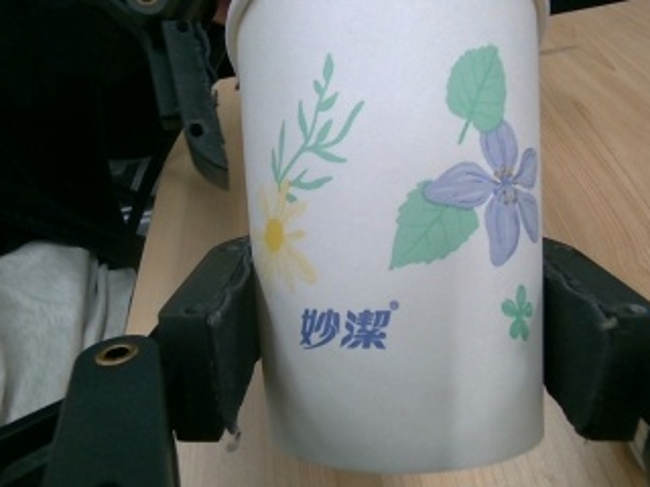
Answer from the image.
Of the point at (638,214) and the point at (299,244), which one is farther from the camera? The point at (638,214) is further away.
From where this photo was taken, how far away is the point at (551,455) in cm? That's 18.7 centimetres.
Distance of the point at (462,291) from camera < 3 centimetres? Nope
From the camera, how far is the point at (236,279) in cm? 7.9 centimetres from the camera.
Looking at this photo, what's the depth of the point at (350,41) in cm? 6.8 centimetres or so.
Quick one: depth of the point at (445,143) in cm? Roughly 6.8 centimetres from the viewpoint.
What is the direct line distance between the point at (638,214) and the point at (350,41) in cm? Estimated: 27.5 centimetres.
